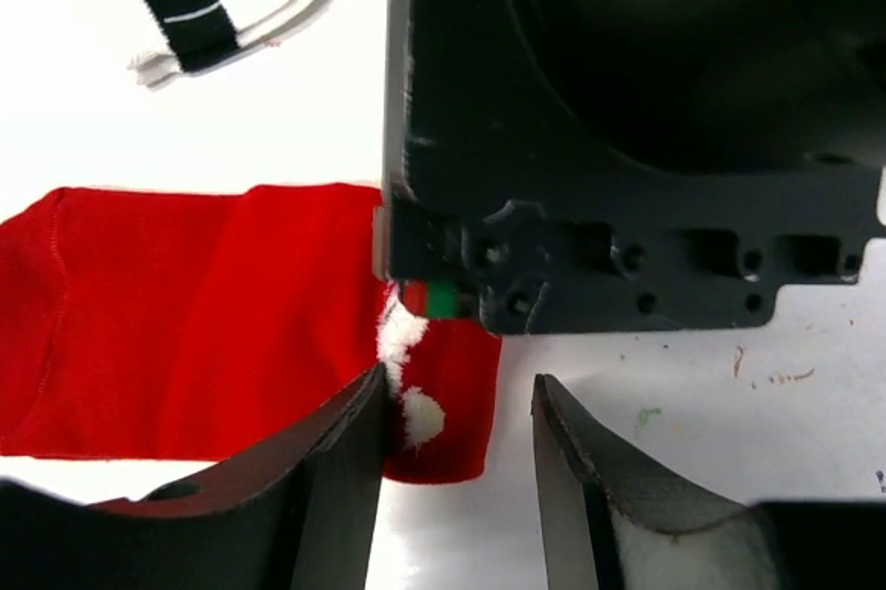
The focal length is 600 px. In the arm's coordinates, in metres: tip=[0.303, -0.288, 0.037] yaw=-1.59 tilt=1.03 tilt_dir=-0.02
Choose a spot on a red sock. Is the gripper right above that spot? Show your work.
Red sock: pixel (177, 326)
Going straight down, the gripper lands at: (461, 384)
Error right in the image ~ -0.083 m
Error up in the image ~ 0.016 m
Image right, in the arm's axes = (cos(yaw), sin(yaw)) = (cos(-1.59), sin(-1.59)) = (-0.019, -1.000)
Image up, in the arm's axes = (-sin(yaw), cos(yaw)) = (1.000, -0.019)
Move = error right * image right + error up * image up = -0.083 * (-0.019, -1.000) + 0.016 * (1.000, -0.019) = (0.018, 0.083) m
New position = tip + move = (0.303, -0.288) + (0.018, 0.083) = (0.321, -0.205) m
Length of the move = sqrt(0.018**2 + 0.083**2) = 0.085 m
Lined up (within 0.02 m)? 0.085 >= 0.02, so no
